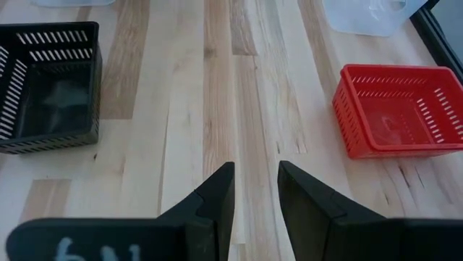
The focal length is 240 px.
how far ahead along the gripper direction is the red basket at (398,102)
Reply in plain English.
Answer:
The approach-axis offset between the TCP and the red basket at (398,102) is 24.4 centimetres.
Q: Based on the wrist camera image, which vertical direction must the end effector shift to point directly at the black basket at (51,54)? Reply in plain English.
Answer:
In the wrist camera image, pointing straight at the black basket at (51,54) requires the gripper to move up.
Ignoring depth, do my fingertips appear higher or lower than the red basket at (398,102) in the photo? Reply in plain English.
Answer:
In the photo, the fingertips appear lower than the red basket at (398,102).
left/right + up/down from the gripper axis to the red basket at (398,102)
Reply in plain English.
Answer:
The alignment correction needed for the red basket at (398,102) in the tool frame is 23.0 centimetres right and 2.3 centimetres down.
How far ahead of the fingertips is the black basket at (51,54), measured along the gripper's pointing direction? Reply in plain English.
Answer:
Along where the gripper points, the separation between its tips and the black basket at (51,54) is 22.5 centimetres.
